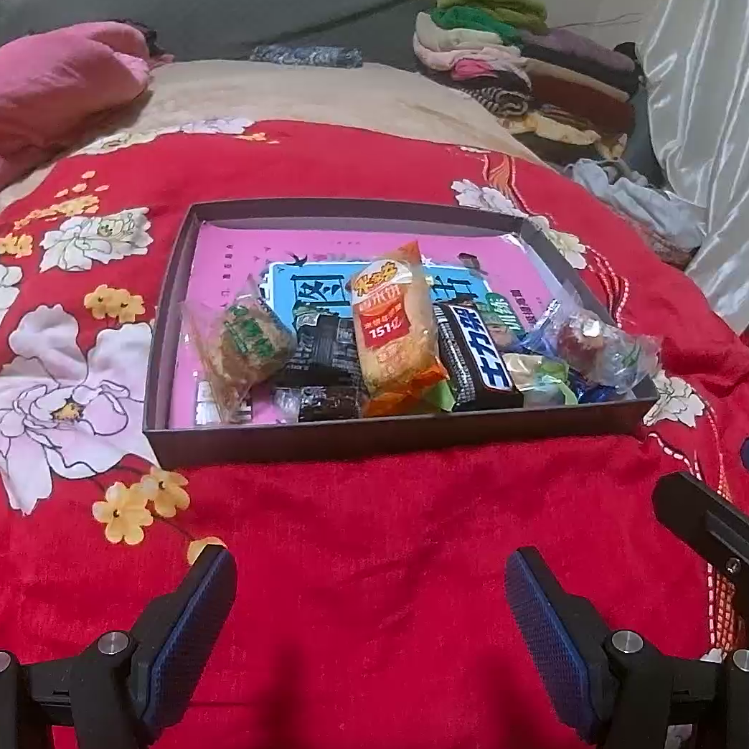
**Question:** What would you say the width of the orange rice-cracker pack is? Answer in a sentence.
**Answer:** The width of the orange rice-cracker pack is 1.5 inches.

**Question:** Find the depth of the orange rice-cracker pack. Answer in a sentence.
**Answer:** Measured from the camera, the orange rice-cracker pack is 7.9 inches away.

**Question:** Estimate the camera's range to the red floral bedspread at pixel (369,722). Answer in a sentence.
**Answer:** The estimated depth of the red floral bedspread from the camera is 5.9 inches.

